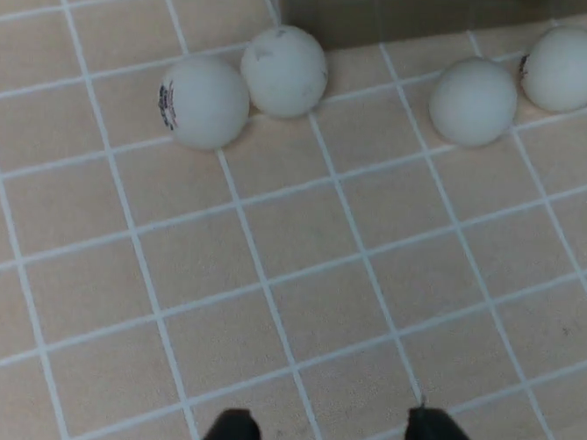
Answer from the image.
(1) Determine the physical width of the ball located at (204,93).
A: 38 mm
B: 79 mm
Solution: A: 38 mm
